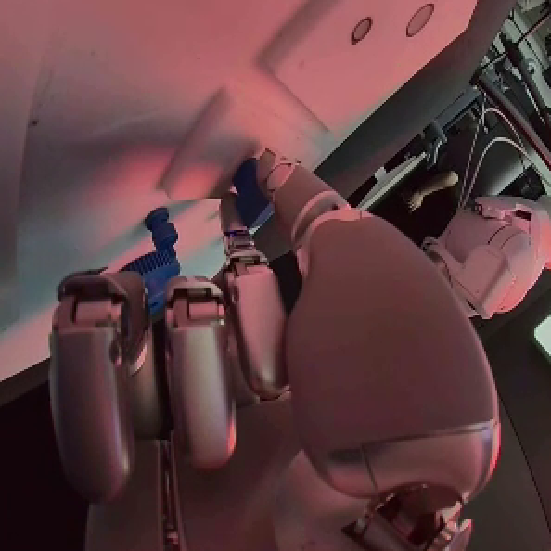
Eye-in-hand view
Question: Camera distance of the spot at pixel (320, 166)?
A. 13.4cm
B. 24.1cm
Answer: B. 24.1cm

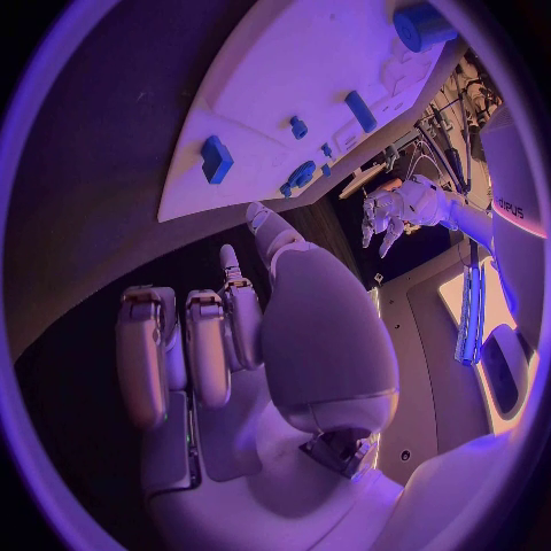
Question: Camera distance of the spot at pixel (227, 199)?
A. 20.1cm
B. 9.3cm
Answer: A. 20.1cm

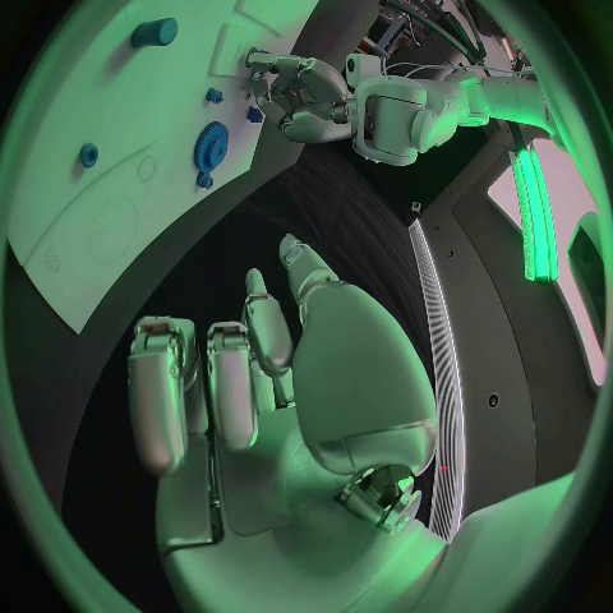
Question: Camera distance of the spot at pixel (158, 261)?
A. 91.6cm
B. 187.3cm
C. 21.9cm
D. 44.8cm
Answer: C. 21.9cm

